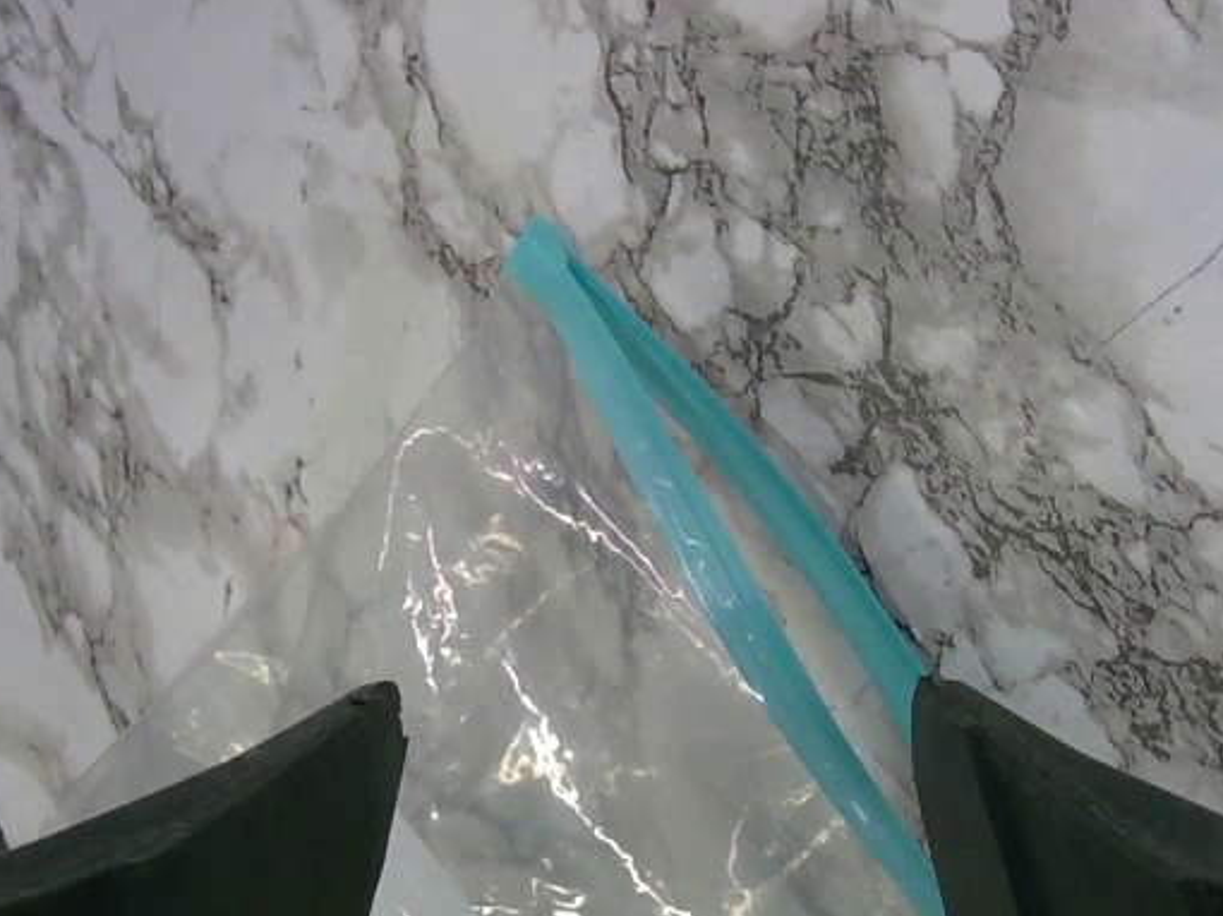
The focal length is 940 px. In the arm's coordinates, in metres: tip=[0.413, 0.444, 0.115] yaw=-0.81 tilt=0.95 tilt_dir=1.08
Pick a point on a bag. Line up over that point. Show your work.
Bag: pixel (660, 823)
Going straight down, the gripper lands at: (746, 678)
Gap right in the picture: about -0.048 m
Gap up in the picture: about -0.047 m
Picture right, in the arm's axes = (cos(yaw), sin(yaw)) = (cos(-0.81), sin(-0.81)) = (0.689, -0.724)
Picture up, in the arm's axes = (-sin(yaw), cos(yaw)) = (0.724, 0.689)
Move = gap right * picture right + gap up * picture up = -0.048 * (0.689, -0.724) + (-0.047) * (0.724, 0.689) = (-0.067, 0.002) m
Target = tip + move = (0.413, 0.444) + (-0.067, 0.002) = (0.346, 0.446) m
Length of the move = sqrt((-0.067)^2 + 0.002^2) = 0.067 m
Lined up before the move (within 0.02 m)? 0.067 >= 0.02, so no
